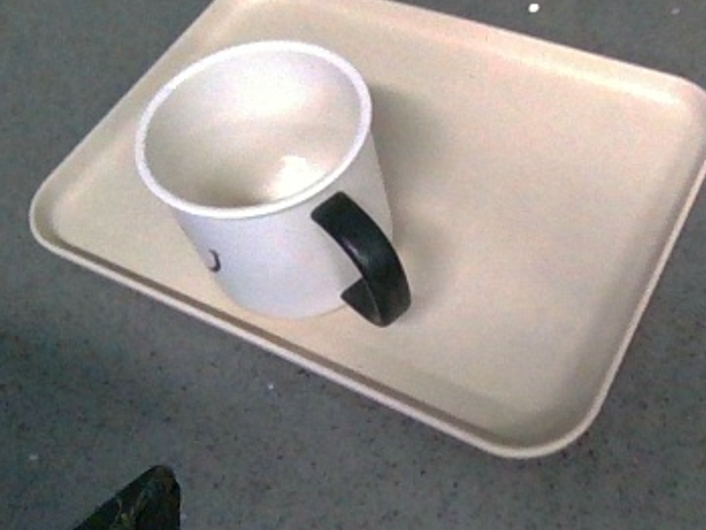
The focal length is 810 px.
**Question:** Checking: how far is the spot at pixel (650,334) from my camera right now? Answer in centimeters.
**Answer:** 33.6 cm, roughly.

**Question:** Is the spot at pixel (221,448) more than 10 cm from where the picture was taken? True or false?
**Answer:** true

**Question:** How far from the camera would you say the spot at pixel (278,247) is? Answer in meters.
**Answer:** Roughly 0.322 m.

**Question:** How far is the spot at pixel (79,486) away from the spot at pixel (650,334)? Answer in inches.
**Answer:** That's roughly 9.9 in.

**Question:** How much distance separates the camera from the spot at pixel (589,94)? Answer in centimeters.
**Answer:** 42.8 cm or so.

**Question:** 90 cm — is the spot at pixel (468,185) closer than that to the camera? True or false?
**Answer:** true

